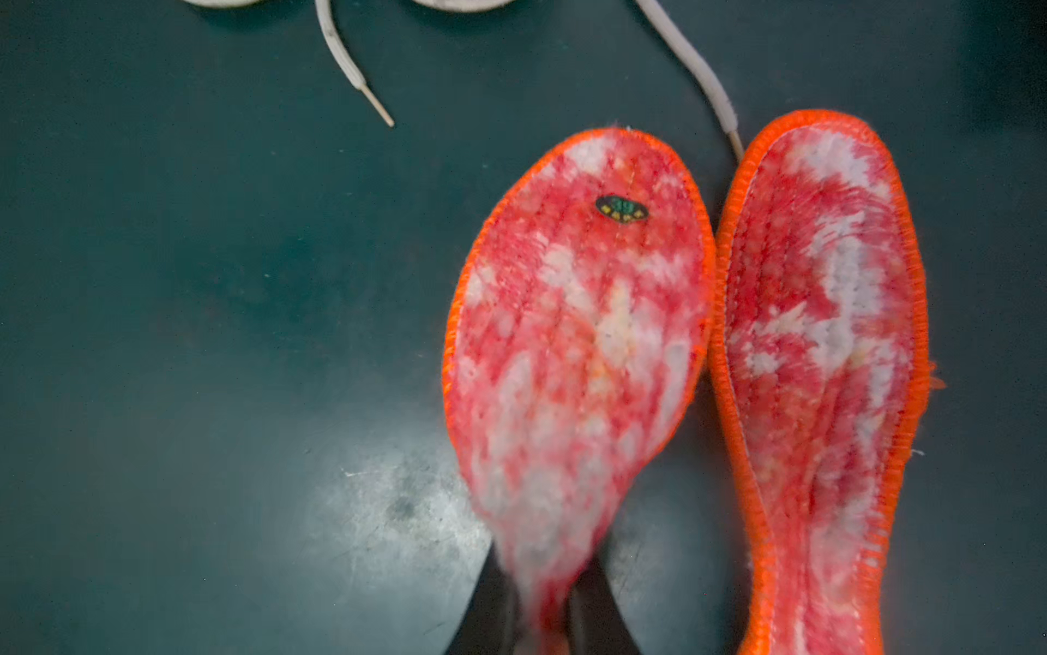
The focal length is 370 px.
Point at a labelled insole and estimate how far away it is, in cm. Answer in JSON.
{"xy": [579, 321], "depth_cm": 8.0}
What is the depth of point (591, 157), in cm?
11.1
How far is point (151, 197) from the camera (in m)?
0.164
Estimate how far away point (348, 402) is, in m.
0.158
